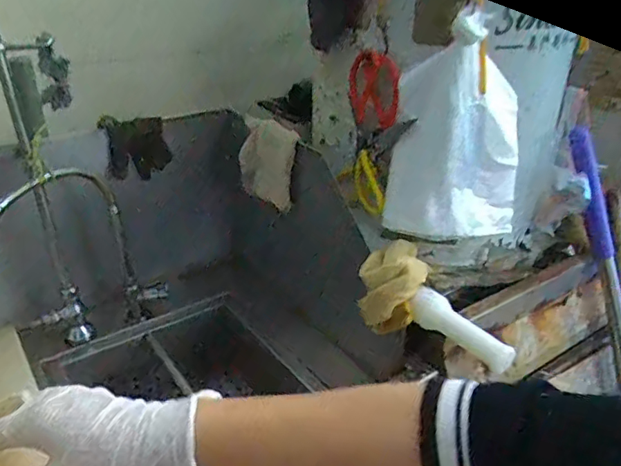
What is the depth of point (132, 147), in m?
0.976
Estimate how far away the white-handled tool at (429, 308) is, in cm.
75.5
